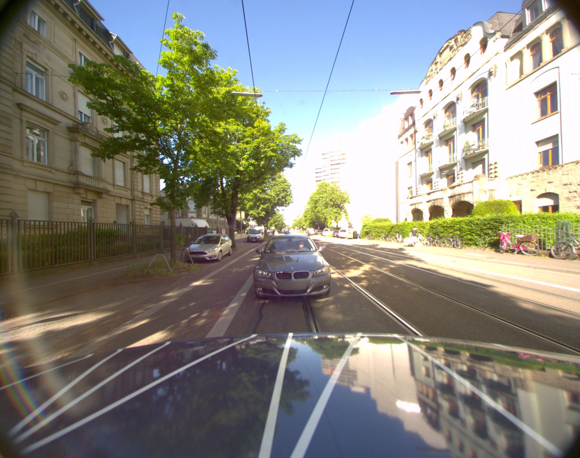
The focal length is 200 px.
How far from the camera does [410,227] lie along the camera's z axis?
1932cm

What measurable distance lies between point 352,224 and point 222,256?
52.2 metres

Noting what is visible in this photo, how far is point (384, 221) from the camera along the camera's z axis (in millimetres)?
26956

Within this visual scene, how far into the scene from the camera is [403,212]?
30.3 metres

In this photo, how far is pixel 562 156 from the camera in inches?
503

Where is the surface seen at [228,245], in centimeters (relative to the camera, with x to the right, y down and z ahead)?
(-399, 92, 1292)

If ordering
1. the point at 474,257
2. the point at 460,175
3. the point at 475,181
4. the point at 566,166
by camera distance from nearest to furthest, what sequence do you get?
the point at 474,257, the point at 566,166, the point at 475,181, the point at 460,175

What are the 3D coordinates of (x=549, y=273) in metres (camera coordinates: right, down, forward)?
(8.86, 1.44, 6.99)

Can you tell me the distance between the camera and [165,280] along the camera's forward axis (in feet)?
23.1

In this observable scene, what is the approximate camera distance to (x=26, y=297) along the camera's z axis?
5328 millimetres

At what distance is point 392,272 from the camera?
25.3ft

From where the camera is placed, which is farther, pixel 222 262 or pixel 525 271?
pixel 222 262

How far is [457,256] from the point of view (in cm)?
1107

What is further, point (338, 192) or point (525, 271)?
point (338, 192)

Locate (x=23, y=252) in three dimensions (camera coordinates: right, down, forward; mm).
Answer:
(-9468, 752, 7201)

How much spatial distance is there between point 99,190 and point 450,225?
25739 mm

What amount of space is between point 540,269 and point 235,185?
652 inches

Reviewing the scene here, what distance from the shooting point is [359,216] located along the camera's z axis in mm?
51275

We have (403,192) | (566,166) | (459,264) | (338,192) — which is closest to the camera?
(459,264)

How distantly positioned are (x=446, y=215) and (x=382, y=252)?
10856mm

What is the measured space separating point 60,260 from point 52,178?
28.0 feet

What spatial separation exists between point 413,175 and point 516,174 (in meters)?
12.8

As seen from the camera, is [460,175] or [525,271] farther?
[460,175]
